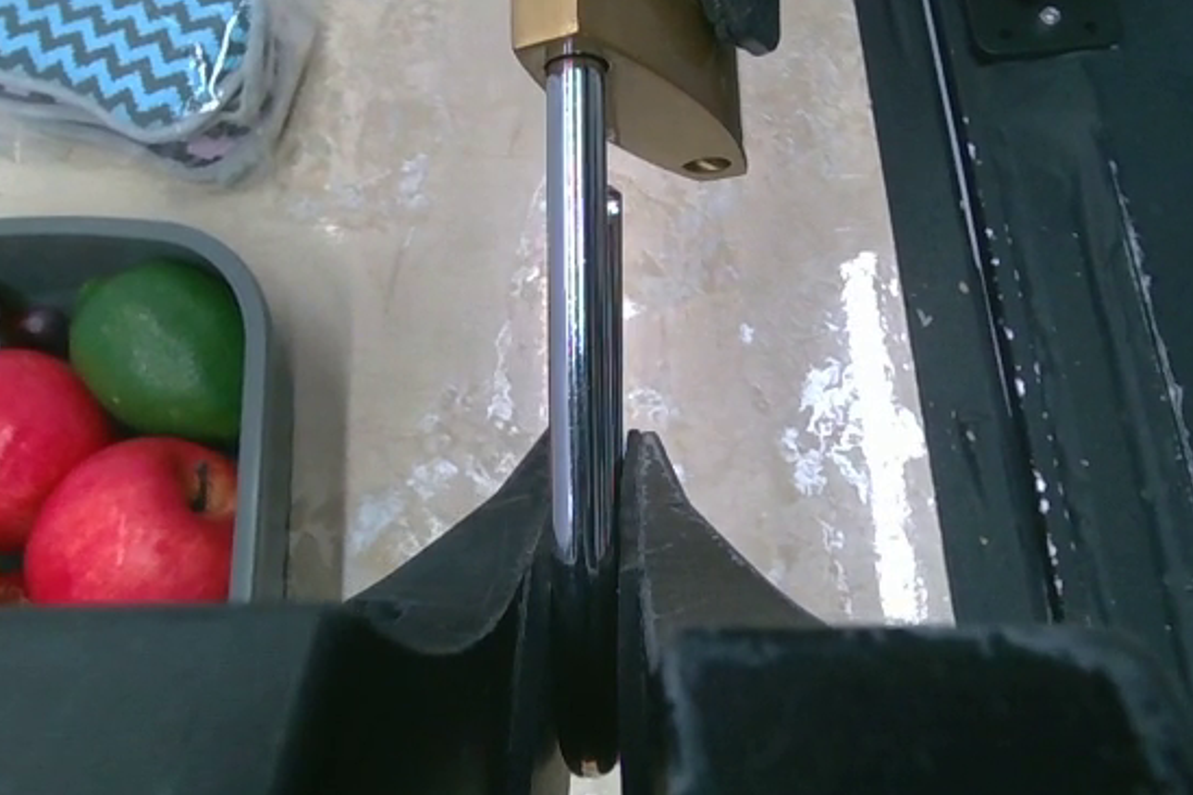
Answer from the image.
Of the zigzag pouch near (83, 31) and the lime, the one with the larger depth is the zigzag pouch.
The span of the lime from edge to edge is 6.7 cm.
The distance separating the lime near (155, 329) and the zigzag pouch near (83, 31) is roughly 16.1 cm.
